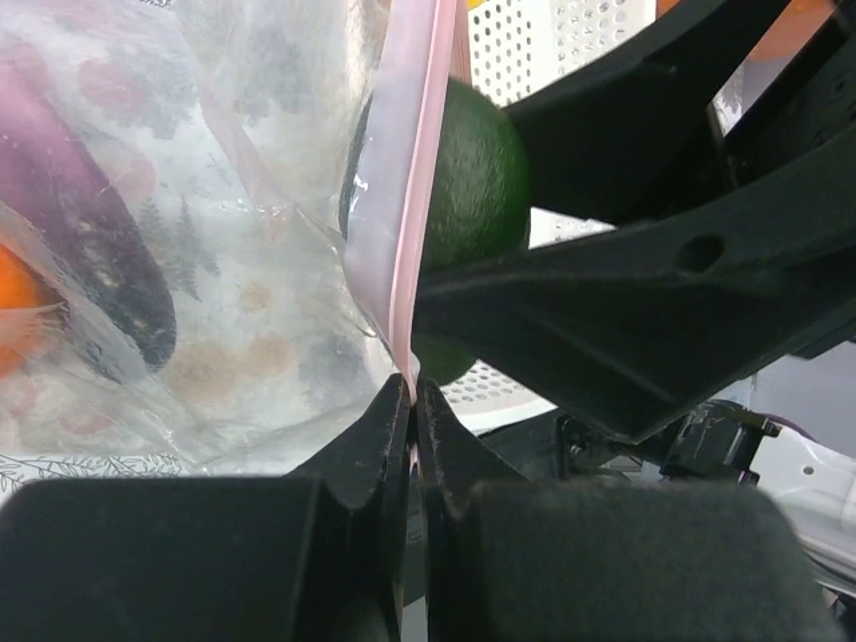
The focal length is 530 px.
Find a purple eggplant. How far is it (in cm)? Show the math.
Position in the image: (94, 241)
Edges: (42, 236), (113, 186)
Apparent size = √((113 - 42)² + (236 - 186)²) = 87 px
True size ≈ 4.3 cm
Distance from the camera = focal length × true size / apparent size = 530 × 4.3 / 87 = 26.2 cm
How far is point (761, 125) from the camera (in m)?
0.14
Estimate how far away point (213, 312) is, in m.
0.31
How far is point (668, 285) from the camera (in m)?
0.10
